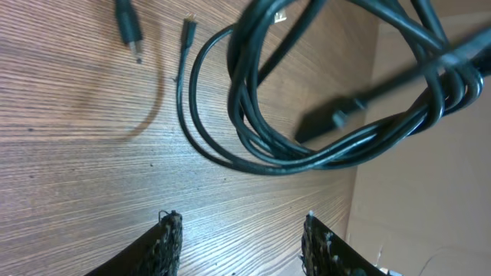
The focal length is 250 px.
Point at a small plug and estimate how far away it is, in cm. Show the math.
Location: (126, 16)
Edge pixels: (120, 33), (140, 28)
Size in the image = √((140 − 120)² + (33 − 28)²) = 21 px
Physical size ≈ 1.6 cm
Distance = focal length × physical size ÷ size in the image = 250 × 1.6 ÷ 21 = 19.0 cm
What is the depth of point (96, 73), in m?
0.184
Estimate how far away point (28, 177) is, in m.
0.161
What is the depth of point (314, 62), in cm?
46.7
